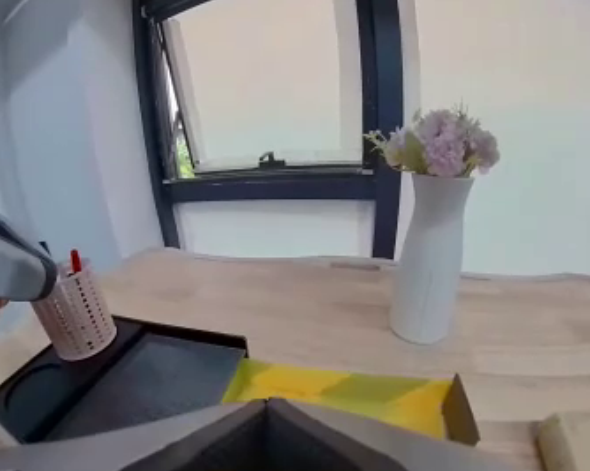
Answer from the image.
What depth does the camera see the point at (271, 378) at (cm)? A rough figure will do.
28 cm
Please tell me whether the point at (258, 369) or the point at (506, 295) is farther from the camera.
the point at (506, 295)
depth check: the point at (516, 223) vs the point at (405, 306), which is farther
the point at (516, 223)
